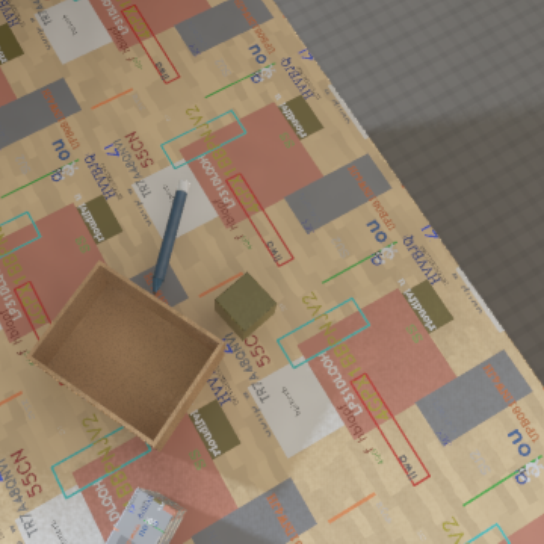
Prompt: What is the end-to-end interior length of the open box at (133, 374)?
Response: about 14.2 centimeters

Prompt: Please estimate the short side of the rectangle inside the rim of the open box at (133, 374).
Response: about 10.9 centimeters

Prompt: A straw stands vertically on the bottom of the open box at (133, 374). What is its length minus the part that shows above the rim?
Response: about 6.2 centimeters

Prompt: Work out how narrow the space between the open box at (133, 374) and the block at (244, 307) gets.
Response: about 2.4 centimeters

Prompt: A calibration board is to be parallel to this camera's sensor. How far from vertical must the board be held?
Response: about 72 degrees

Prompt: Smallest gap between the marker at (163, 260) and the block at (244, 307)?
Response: about 6.2 centimeters

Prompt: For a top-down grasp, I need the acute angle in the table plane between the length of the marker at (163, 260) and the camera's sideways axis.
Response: about 78 degrees

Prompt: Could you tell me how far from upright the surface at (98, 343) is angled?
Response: about 90 degrees

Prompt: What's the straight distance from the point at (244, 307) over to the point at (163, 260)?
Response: about 10.8 centimeters

